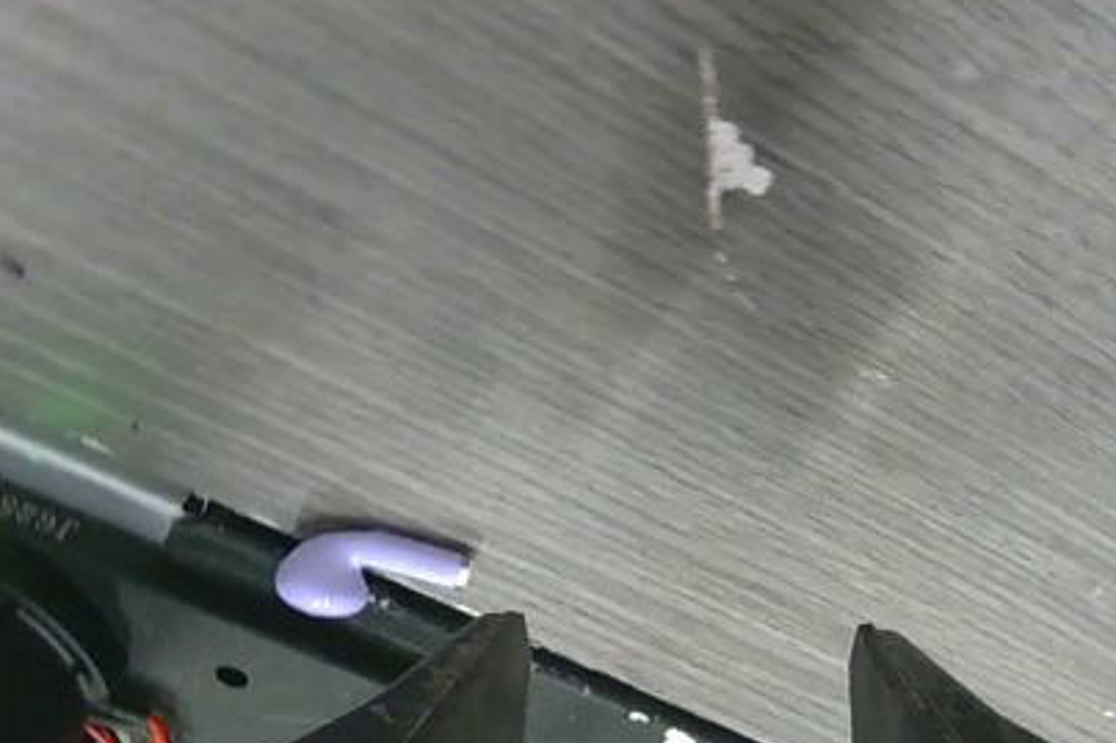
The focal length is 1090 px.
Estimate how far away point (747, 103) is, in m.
0.14
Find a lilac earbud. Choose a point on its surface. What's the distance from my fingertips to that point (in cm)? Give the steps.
Where the fingertips would meet: at (683, 644), depth ≈ 14.9 cm
Lilac earbud: at (321, 584), depth ≈ 18.6 cm
Forward = object depth - fingertip depth = 18.6 - 14.9 = 3.7 cm
Right of the fingertips ≈ -6.3 cm
Down from the fingertips ≈ -0.6 cm
Distance = √(forward² + right² + down²) = √(3.7² + (-6.3)² + (-0.6)²) = 7.3 cm
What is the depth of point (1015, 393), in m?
0.16
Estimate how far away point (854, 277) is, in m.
0.15
